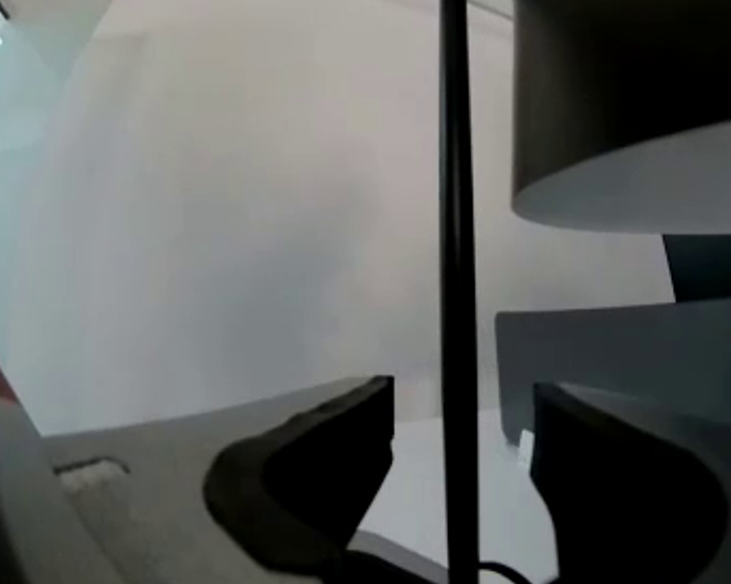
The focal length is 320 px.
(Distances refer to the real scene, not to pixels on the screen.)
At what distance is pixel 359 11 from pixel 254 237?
5.566 ft

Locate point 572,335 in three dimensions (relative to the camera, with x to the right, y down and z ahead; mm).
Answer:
(259, 66, 362)

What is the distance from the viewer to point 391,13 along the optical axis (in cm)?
175.6

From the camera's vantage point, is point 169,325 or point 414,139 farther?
point 414,139

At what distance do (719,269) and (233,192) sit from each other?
171.5 cm

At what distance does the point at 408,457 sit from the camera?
57.0cm

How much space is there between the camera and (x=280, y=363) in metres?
1.450

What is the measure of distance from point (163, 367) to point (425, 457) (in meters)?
1.281

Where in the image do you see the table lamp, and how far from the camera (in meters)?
(455, 224), 0.103 meters

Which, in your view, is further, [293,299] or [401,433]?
[293,299]

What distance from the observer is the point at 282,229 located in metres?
1.516

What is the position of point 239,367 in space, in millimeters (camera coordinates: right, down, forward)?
(-544, 330, 1431)

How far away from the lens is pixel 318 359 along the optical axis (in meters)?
1.467

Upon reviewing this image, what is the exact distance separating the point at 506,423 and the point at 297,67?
1.986 m

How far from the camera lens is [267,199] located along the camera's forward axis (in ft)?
5.002

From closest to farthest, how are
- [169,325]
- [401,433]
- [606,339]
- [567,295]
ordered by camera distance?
[606,339] < [401,433] < [169,325] < [567,295]

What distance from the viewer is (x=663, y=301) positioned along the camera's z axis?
5.489 feet

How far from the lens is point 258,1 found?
5.402 feet
